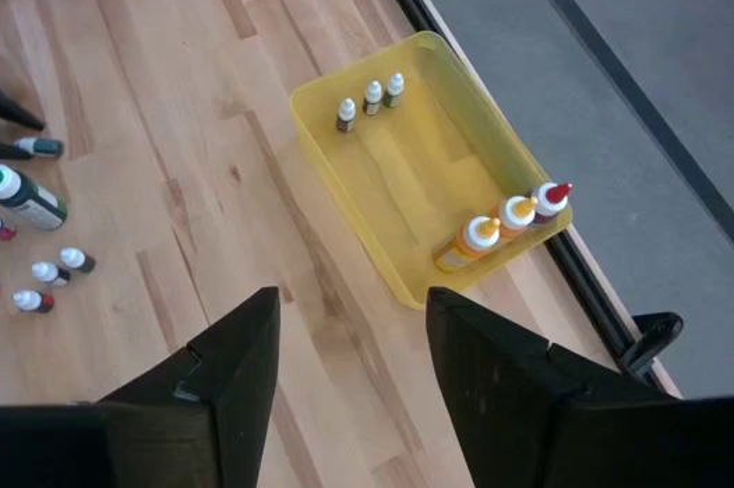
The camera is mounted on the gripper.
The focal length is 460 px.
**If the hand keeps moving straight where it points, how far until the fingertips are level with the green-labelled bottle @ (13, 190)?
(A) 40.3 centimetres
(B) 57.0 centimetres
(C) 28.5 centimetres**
C

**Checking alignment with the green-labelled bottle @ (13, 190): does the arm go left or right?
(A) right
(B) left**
B

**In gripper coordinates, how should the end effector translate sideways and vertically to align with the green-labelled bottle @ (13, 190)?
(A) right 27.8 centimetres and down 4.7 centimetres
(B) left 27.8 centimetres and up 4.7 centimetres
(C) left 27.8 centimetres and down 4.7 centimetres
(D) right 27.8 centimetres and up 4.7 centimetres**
C

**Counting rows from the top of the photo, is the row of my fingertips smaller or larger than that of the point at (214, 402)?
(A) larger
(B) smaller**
B

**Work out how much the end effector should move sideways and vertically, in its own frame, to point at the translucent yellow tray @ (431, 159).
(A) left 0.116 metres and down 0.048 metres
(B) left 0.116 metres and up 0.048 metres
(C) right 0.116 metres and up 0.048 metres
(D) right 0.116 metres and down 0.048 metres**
D

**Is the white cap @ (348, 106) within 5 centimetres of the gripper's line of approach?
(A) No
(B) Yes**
B

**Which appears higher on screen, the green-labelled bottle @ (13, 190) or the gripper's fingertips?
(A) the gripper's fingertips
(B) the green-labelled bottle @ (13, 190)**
B

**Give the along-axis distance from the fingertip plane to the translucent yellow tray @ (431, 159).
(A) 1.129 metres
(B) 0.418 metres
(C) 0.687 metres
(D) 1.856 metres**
B

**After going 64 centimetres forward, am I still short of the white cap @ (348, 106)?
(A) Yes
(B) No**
B

